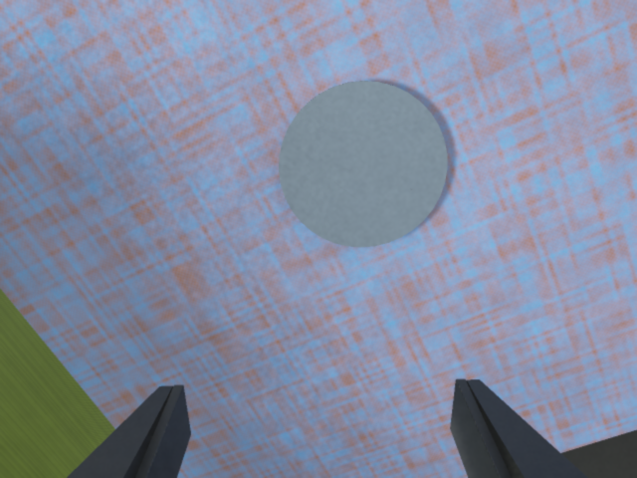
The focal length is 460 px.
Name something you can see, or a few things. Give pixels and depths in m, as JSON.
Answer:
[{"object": "coaster", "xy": [362, 163], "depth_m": 0.256}]

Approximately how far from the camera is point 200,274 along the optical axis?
0.290 metres

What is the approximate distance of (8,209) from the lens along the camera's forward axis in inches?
11.01

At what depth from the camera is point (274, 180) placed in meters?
0.266

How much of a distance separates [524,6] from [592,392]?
0.823 feet

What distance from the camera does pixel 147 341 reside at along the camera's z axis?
31.1cm

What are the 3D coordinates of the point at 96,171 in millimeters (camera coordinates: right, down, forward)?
(-131, -40, 269)

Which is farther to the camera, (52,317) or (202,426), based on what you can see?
(202,426)

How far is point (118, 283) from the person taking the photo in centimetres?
29.5

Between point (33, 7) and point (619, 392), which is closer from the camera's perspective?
point (33, 7)

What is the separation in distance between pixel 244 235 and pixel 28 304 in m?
0.157

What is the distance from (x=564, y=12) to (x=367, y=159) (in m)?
0.121

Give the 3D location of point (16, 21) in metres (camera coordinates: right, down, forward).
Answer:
(-0.160, -0.115, 0.240)

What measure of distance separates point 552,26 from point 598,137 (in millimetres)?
66

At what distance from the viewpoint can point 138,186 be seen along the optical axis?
271mm

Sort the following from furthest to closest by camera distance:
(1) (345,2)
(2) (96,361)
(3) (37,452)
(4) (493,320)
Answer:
1. (3) (37,452)
2. (2) (96,361)
3. (4) (493,320)
4. (1) (345,2)

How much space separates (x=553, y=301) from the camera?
0.940 feet

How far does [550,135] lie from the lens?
250mm
